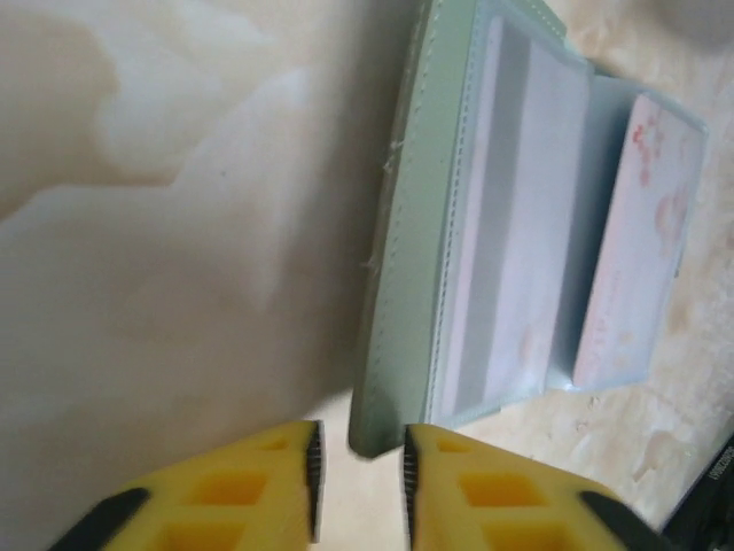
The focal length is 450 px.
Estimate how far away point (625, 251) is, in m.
0.14
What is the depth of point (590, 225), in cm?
13.8
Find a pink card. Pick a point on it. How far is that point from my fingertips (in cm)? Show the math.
Where the fingertips would meet: pixel (363, 444), depth ≈ 9.4 cm
Pink card: pixel (663, 148), depth ≈ 13.9 cm
Ahead = object depth − fingertip depth = 13.9 − 9.4 = 4.5 cm
Right of the fingertips ≈ 9.4 cm
Down from the fingertips ≈ -7.5 cm
Straight-line distance = √(ahead² + right² + down²) = √(4.5² + 9.4² + (-7.5)²) = 12.8 cm
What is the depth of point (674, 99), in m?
0.18
